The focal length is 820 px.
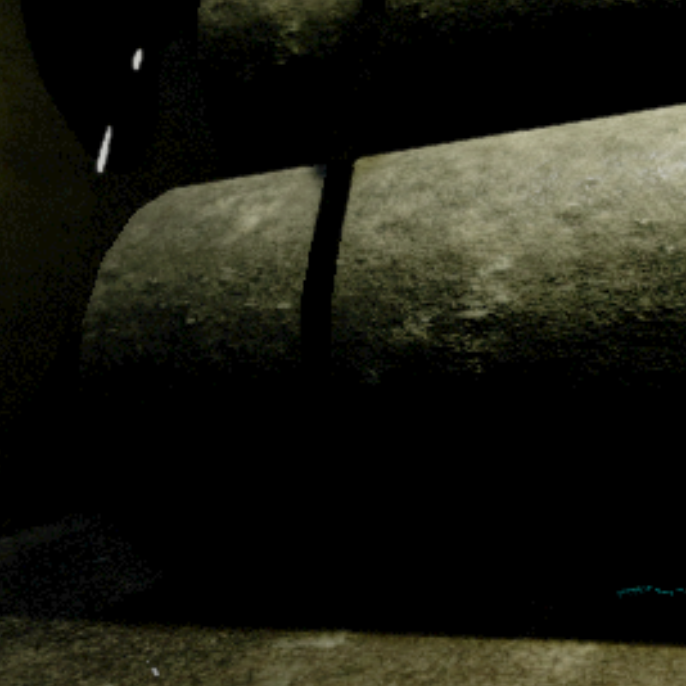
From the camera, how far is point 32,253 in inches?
249

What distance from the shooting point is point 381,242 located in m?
3.23

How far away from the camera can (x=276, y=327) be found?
3.33 meters

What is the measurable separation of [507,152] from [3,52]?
4462 mm

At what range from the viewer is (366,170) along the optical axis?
3630 mm

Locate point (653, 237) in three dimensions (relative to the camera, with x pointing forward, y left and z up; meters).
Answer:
(2.71, -1.08, 0.37)

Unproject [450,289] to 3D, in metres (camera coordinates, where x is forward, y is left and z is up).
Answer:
(3.01, -0.41, 0.22)

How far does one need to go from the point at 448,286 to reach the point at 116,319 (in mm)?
1516

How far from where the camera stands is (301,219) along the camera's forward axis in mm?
3499

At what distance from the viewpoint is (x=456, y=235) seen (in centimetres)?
309

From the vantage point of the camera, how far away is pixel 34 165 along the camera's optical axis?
637cm

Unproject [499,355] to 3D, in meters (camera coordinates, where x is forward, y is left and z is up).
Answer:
(2.90, -0.57, -0.03)

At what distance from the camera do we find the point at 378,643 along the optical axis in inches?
122

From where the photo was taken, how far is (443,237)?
3107 mm
